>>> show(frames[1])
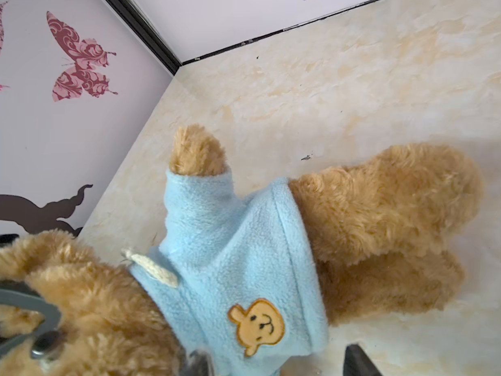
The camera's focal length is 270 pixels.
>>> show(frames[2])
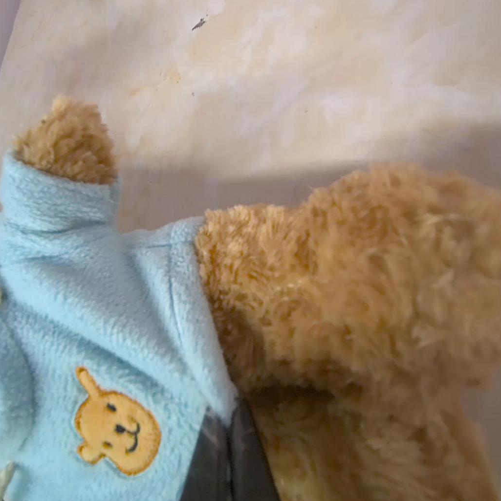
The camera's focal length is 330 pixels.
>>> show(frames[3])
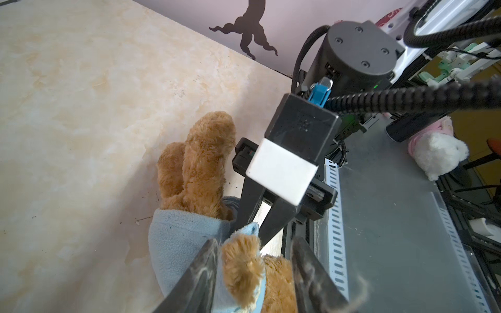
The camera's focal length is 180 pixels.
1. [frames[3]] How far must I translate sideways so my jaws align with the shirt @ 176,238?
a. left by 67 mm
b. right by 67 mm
a.
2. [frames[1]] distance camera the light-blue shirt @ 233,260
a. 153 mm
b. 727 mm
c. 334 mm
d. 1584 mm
a.
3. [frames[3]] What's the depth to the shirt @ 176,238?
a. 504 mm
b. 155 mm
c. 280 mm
b.
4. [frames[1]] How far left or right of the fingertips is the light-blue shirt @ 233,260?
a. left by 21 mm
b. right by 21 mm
a.
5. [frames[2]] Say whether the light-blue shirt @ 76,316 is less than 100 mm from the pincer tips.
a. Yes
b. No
a.
